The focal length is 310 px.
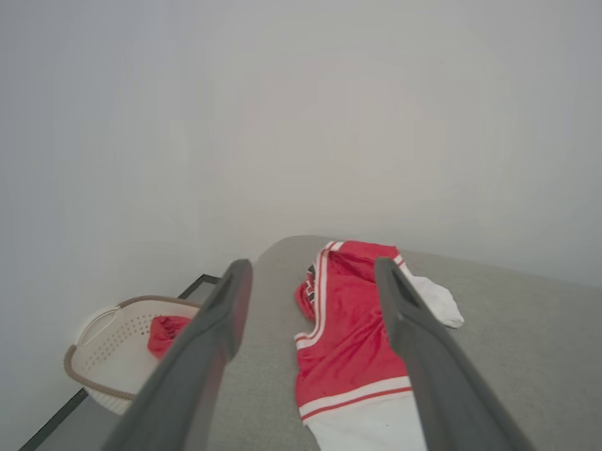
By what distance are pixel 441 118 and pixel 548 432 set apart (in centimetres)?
53.0

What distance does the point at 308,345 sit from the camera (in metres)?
0.347

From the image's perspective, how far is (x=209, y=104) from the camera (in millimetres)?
746

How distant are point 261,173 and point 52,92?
0.433 meters

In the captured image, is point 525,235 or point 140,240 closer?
point 525,235

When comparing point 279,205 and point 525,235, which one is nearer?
point 525,235

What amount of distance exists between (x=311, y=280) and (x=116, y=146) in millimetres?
501

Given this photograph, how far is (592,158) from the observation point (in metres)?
0.543

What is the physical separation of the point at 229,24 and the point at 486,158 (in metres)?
0.608

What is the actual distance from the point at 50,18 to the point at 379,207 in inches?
27.46

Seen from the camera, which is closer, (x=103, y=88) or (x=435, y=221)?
(x=103, y=88)

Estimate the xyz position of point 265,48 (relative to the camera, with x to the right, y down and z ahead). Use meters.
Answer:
(-0.076, -0.376, 0.642)

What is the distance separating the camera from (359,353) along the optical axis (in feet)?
1.045

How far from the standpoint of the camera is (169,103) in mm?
740

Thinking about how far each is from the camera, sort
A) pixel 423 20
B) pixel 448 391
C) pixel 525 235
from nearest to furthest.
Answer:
1. pixel 448 391
2. pixel 423 20
3. pixel 525 235

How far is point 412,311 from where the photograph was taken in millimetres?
75

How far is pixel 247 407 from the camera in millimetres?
310

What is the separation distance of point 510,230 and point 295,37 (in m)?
0.619

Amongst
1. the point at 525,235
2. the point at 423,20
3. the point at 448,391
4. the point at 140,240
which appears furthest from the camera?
the point at 140,240

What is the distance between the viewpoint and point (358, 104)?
638 mm

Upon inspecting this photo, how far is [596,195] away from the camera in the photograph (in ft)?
1.864

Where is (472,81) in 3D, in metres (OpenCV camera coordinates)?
(0.323, -0.272, 0.552)

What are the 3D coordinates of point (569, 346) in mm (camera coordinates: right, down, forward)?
(326, 148, 349)
